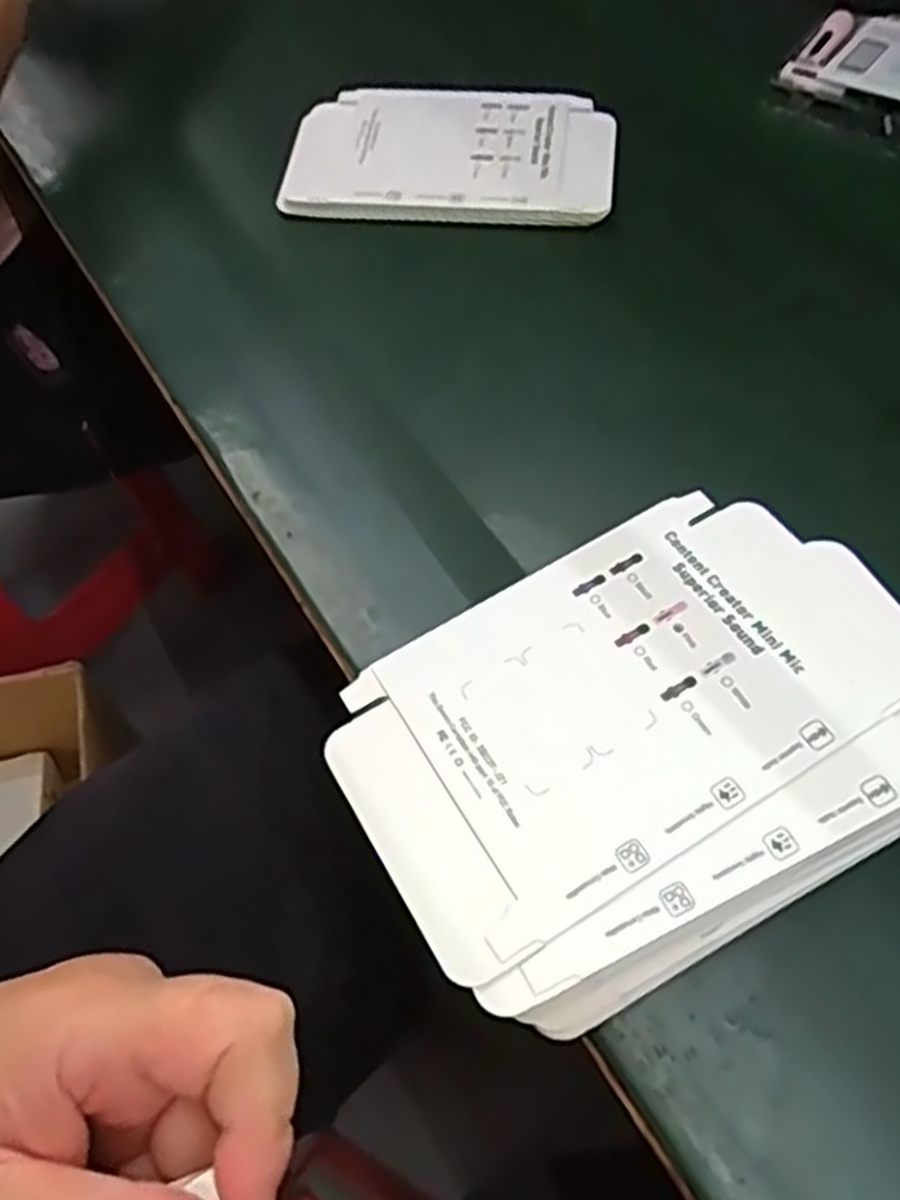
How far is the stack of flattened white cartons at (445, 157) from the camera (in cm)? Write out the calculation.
Edge pixels: (289, 153), (616, 163)
Actual size ≈ 20.5 cm
Apparent size = √((616 - 289)² + (163 - 153)²) = 327 px
Focal length ≈ 900 px
Distance from the camera = focal length · actual size / apparent size = 900 · 20.5 / 327 = 56.4 cm
